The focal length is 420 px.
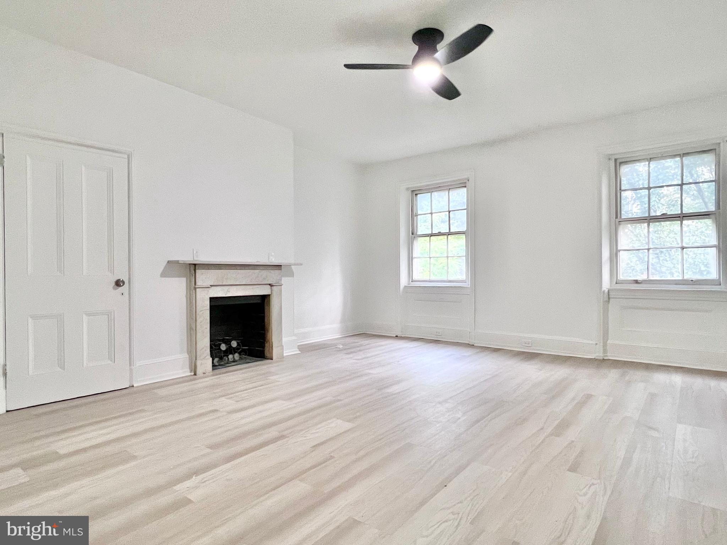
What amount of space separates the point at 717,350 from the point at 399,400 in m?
3.50

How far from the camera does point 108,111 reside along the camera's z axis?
12.0ft

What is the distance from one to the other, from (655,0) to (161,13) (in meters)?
3.36

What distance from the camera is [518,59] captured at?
3.59 meters

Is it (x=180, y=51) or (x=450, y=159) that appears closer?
(x=180, y=51)

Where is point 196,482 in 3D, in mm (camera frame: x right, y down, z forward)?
(-799, 1009, 2025)

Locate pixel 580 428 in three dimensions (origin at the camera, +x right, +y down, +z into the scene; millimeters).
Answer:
(1407, 1011, 2742)

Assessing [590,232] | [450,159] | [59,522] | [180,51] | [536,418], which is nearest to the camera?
[59,522]

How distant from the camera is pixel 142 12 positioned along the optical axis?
2.96 meters

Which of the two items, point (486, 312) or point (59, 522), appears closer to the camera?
point (59, 522)

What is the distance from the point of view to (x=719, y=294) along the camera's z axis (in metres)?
4.32

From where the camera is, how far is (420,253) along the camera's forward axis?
673cm

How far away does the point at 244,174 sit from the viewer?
15.6ft

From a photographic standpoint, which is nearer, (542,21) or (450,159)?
(542,21)

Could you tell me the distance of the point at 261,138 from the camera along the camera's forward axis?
496 centimetres

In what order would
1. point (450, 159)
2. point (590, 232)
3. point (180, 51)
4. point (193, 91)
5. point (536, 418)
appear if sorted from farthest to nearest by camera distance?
point (450, 159) → point (590, 232) → point (193, 91) → point (180, 51) → point (536, 418)

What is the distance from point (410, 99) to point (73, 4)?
291 cm

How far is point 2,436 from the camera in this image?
2.63 metres

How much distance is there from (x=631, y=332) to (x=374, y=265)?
375 centimetres

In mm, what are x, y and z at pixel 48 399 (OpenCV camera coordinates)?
(-2459, 992, 3301)

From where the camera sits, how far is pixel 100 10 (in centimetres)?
292

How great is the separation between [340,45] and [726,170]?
410 cm

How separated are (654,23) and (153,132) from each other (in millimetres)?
4213
